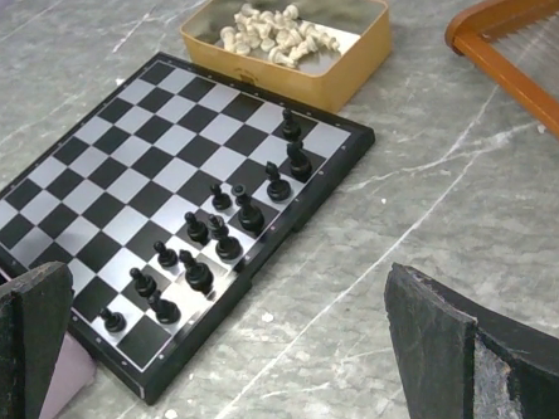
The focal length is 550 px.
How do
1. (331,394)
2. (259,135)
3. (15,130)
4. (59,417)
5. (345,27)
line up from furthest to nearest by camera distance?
(15,130) > (345,27) > (259,135) > (59,417) > (331,394)

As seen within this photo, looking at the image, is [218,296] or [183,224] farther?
[183,224]

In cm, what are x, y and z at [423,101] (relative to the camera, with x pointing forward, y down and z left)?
(49.6, -9.7, -12.8)

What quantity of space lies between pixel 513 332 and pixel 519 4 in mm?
488

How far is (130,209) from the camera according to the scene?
46.9 centimetres

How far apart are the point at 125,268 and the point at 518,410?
1.266 feet

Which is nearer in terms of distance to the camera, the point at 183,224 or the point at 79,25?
the point at 183,224

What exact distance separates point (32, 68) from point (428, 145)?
511 mm

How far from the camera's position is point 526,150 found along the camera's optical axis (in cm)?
43.9

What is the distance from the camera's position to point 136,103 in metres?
0.56

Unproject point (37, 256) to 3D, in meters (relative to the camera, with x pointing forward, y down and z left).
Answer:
(0.462, 0.040, 0.211)

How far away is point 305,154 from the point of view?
46.5cm

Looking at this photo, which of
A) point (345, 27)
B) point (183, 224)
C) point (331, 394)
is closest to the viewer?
point (331, 394)

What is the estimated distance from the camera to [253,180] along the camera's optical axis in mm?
459

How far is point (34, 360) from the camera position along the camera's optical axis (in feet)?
0.40

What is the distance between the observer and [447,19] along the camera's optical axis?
55.7 cm

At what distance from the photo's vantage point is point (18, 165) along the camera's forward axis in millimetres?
569

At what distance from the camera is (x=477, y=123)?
1.527 feet

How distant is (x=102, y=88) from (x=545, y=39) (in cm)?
45.9

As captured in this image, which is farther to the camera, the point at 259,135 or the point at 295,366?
the point at 259,135

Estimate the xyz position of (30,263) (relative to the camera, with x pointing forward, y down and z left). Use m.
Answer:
(0.457, 0.047, 0.215)

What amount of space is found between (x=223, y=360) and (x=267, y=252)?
0.09m

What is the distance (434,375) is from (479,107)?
0.41 meters
